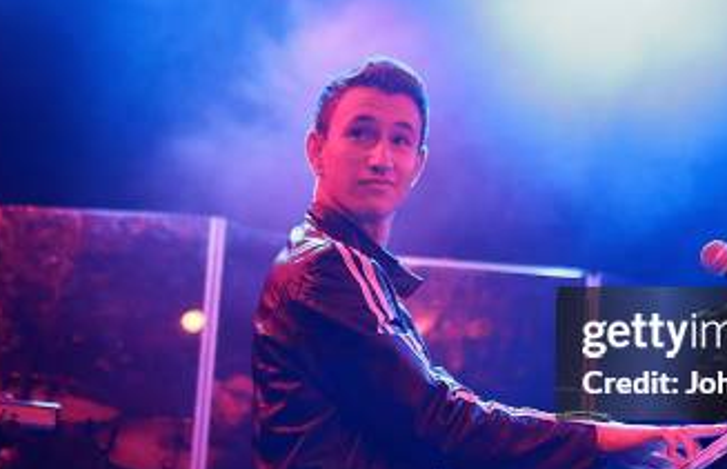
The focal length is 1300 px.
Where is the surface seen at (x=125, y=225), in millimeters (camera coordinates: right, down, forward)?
(-1349, -52, 7471)

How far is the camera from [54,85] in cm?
754

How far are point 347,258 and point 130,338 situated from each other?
460 centimetres

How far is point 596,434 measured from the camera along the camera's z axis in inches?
111

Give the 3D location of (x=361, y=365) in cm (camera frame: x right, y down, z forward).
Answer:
(0, 29, 289)

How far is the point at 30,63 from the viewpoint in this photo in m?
7.50

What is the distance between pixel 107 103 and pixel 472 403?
5129mm

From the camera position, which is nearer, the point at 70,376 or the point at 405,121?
the point at 405,121

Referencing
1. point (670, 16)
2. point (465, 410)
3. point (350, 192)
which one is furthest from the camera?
point (670, 16)

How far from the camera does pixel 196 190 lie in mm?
7689

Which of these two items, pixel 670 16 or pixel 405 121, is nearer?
pixel 405 121

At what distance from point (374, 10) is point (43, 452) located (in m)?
3.01

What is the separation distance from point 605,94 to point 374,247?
13.2 ft

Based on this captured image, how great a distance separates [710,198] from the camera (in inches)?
270

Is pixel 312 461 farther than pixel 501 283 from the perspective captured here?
No

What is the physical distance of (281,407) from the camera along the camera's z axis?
3065 mm

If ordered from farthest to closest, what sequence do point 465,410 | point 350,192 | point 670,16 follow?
point 670,16, point 350,192, point 465,410

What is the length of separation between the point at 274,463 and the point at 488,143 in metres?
4.61

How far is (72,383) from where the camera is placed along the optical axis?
287 inches

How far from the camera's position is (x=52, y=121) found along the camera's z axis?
7.56 meters

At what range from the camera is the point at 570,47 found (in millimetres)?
7062

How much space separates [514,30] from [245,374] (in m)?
2.50

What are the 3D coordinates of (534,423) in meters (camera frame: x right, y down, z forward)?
(0.38, 0.41, 2.84)
